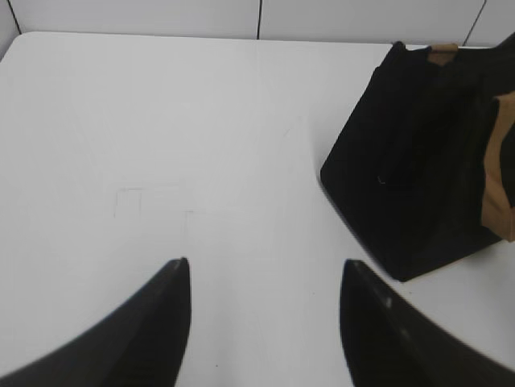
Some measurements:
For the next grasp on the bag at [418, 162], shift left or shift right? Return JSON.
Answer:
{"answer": "right"}
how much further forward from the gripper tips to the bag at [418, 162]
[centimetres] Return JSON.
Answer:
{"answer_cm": 19.1}
